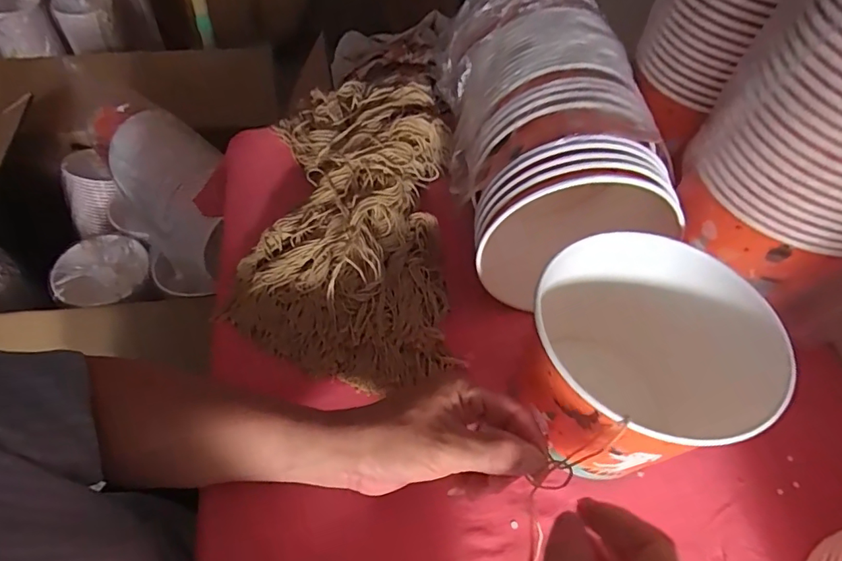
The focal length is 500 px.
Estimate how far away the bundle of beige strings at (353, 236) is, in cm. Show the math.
Endpoints: (355, 79), (355, 389)
True size ~ 32.2 cm
Apparent size = 389 - 79 = 310 px
Depth = focal length * true size / apparent size = 500 * 32.2 / 310 = 51.9 cm
